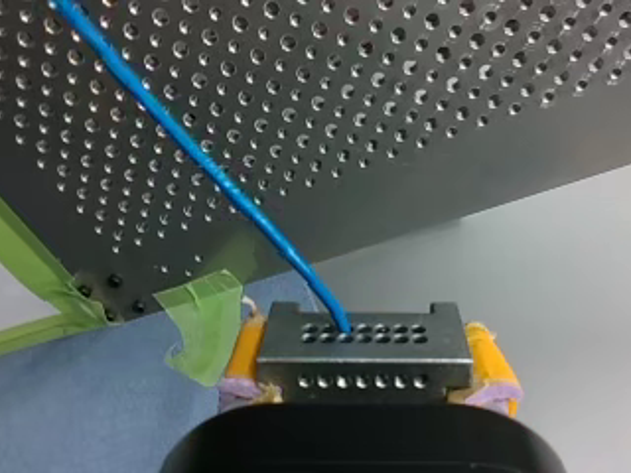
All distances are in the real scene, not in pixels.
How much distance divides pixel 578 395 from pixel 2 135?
22.84 inches

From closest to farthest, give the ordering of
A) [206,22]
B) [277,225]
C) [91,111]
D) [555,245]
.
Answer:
1. [206,22]
2. [91,111]
3. [277,225]
4. [555,245]

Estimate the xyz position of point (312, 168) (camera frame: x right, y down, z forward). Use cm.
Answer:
(-0.2, -4.6, 40.1)

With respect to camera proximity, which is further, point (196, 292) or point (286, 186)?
point (196, 292)

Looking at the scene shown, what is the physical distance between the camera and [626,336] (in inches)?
22.12

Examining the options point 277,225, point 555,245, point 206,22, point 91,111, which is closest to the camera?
point 206,22

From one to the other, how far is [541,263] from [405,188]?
16.4 cm

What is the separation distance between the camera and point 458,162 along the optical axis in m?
0.389

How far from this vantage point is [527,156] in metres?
0.382

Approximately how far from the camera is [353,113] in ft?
1.223

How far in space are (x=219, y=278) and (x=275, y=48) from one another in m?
0.192

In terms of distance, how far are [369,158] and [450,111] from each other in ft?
0.198

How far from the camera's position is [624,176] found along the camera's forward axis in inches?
17.29

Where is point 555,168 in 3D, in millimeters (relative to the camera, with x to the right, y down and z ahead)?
(159, -45, 386)

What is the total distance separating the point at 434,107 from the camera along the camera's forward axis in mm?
366

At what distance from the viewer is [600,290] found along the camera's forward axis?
510 millimetres

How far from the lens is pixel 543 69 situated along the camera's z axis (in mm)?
348

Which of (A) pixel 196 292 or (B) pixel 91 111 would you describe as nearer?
(B) pixel 91 111

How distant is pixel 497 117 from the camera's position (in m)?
0.367

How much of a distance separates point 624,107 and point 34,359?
1.963 feet

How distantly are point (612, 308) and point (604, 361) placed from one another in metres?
0.087

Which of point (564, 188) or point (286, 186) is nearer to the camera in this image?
point (286, 186)

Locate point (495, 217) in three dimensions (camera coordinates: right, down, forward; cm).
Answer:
(14.4, -1.5, 46.4)
